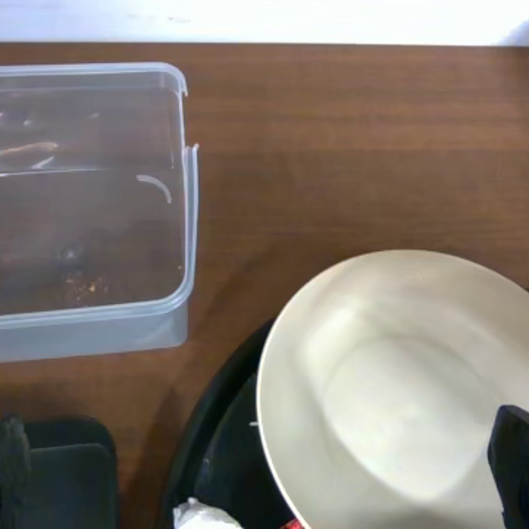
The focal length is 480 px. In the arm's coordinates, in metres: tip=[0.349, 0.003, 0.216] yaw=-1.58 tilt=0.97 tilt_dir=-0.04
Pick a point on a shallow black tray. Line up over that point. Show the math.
Shallow black tray: at (221, 475)
Going straight down, the gripper lands at: (246, 503)
Offset right in the image ≈ -0.016 m
Offset up in the image ≈ 0.015 m
Image right, in the arm's axes = (cos(yaw), sin(yaw)) = (cos(-1.58), sin(-1.58)) = (-0.009, -1.000)
Image up, in the arm's axes = (-sin(yaw), cos(yaw)) = (1.000, -0.009)
Move = offset right × image right + offset up × image up = -0.016 × (-0.009, -1.000) + 0.015 × (1.000, -0.009) = (0.015, 0.016) m
New position = tip + move = (0.349, 0.003) + (0.015, 0.016) = (0.364, 0.019) m
Distance to move = √(0.015² + 0.016²) = 0.022 m
Lined up before the move (within 0.02 m)? 0.022 ≥ 0.02, so no
